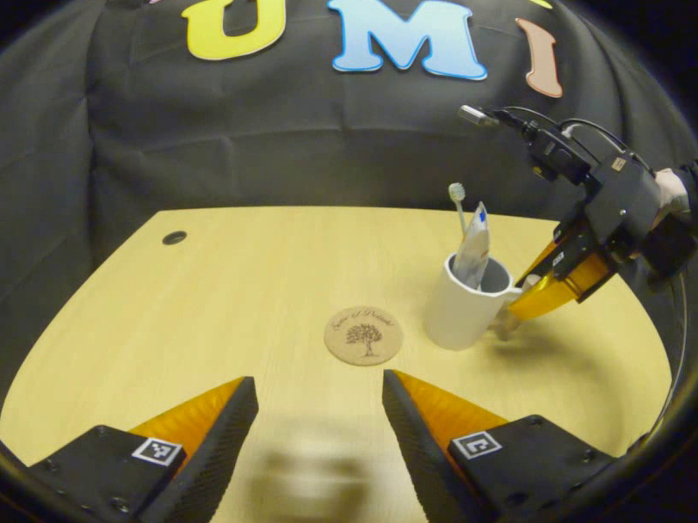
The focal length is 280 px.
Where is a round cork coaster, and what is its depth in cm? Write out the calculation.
Location: (362, 335)
Opposite edges: (324, 335), (403, 335)
Size in pixels = 403 - 324 = 79 px
True size ≈ 10.5 cm
Depth = focal length · true size / size in pixels = 280 · 10.5 / 79 = 37.2 cm
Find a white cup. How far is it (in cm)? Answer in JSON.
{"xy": [462, 309], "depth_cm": 27.0}
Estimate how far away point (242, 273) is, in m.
0.463
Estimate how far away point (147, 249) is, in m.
0.549
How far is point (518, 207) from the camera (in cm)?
62.7
